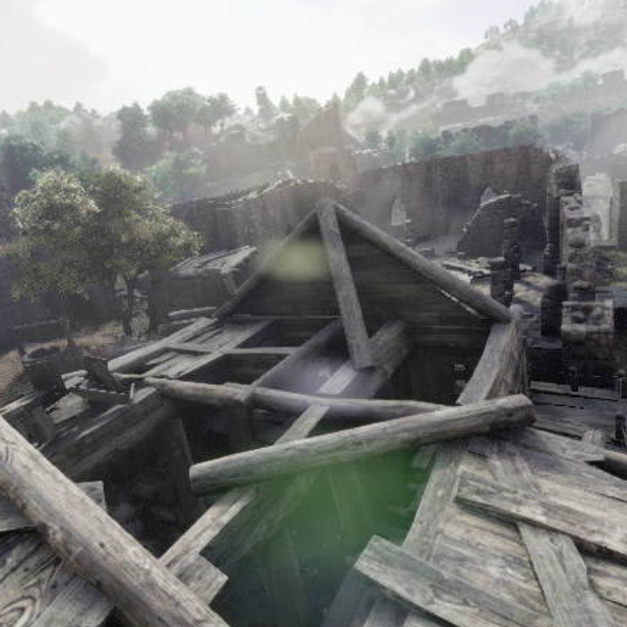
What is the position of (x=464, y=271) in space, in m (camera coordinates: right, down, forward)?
(9.39, -2.59, 28.77)

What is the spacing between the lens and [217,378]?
11346 millimetres

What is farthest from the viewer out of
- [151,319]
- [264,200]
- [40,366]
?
[264,200]

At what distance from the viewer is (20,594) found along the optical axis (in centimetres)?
319

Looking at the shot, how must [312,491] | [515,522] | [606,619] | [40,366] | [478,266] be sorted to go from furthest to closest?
[478,266], [312,491], [40,366], [515,522], [606,619]

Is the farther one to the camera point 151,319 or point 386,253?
point 151,319

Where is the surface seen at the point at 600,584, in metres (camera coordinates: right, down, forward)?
(2.73, 2.59, 4.40)

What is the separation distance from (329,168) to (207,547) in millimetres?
70538

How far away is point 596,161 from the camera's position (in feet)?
203

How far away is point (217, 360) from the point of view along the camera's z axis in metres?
11.3

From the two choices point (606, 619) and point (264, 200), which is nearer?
point (606, 619)

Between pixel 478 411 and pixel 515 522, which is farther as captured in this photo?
pixel 478 411

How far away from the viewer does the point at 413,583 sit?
4.29m

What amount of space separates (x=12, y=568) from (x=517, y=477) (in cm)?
527

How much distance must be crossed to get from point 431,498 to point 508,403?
6.25ft

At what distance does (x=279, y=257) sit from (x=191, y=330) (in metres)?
3.50

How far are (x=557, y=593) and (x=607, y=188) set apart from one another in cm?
8553

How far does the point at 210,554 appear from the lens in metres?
5.36

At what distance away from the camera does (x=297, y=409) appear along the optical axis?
27.6 feet

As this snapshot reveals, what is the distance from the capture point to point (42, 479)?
372 centimetres

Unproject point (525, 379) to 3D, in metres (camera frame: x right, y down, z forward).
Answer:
(5.23, 1.63, 11.38)

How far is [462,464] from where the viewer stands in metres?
6.00

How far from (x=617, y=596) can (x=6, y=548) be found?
5.26 metres
